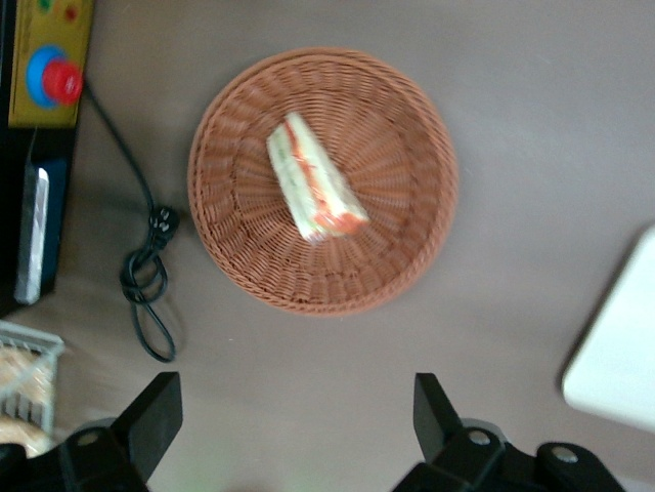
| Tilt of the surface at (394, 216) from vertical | 80 degrees |
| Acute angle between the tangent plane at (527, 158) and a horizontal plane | 0 degrees |
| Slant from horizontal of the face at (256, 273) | 59 degrees |
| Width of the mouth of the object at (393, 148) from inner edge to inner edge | 272 millimeters |
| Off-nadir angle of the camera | 17 degrees |
